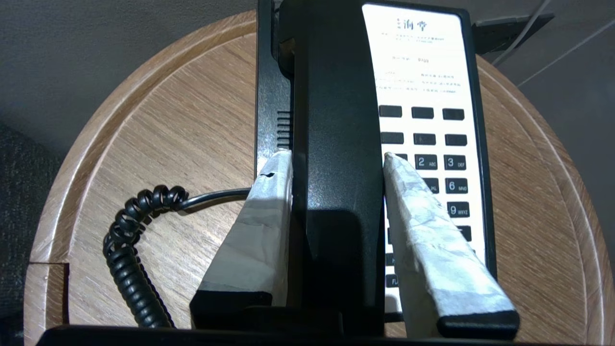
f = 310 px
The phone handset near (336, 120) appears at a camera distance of 10.9 cm.
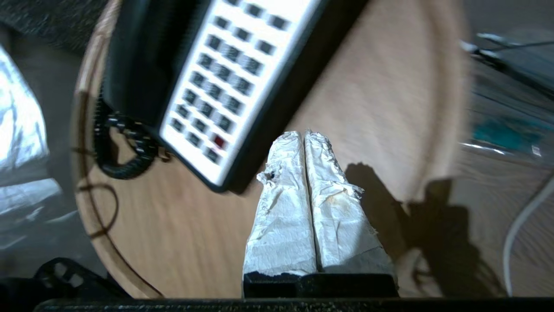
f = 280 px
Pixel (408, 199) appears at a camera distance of 17.8 cm.
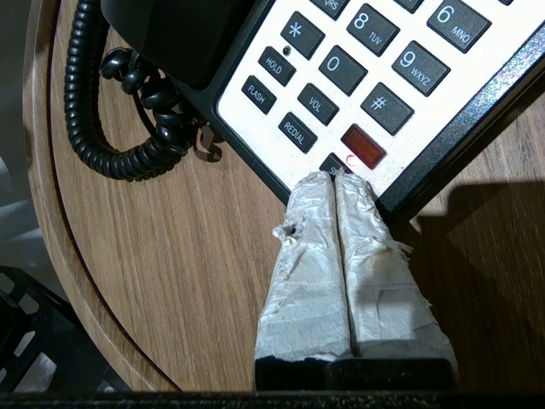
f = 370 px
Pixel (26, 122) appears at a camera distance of 25.5 cm.
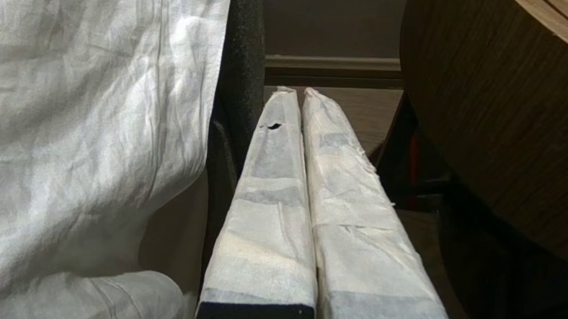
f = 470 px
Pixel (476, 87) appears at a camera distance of 28.8 cm.
